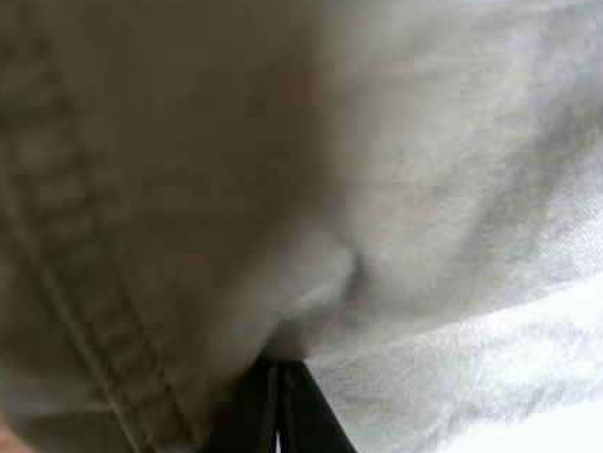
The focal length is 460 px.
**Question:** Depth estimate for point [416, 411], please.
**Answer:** Approximately 10.8 centimeters.

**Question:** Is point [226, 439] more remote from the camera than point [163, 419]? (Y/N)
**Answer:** N

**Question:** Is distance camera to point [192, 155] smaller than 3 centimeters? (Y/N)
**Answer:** N

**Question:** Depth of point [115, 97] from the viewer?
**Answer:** I'd estimate 6.9 centimeters.

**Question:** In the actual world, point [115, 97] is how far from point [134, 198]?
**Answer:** Roughly 1.7 centimeters in a straight line.

